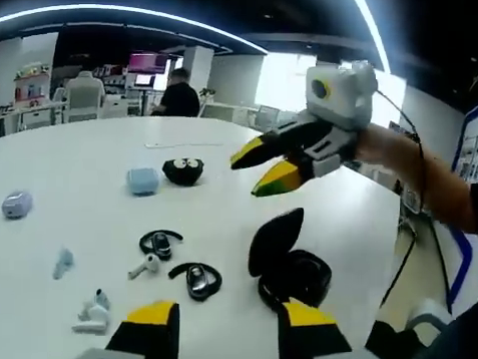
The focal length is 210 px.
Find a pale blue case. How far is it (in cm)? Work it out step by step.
Position in the image: (143, 180)
Edge pixels: (143, 167), (143, 196)
Span in the image = 196 - 167 = 29 px
Real span ≈ 4.4 cm
Distance = focal length × real span / span in the image = 210 × 4.4 / 29 = 31.9 cm
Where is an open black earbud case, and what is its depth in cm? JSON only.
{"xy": [289, 268], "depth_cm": 19.6}
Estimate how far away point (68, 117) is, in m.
1.839
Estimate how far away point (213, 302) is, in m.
0.170
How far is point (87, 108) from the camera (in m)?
1.945
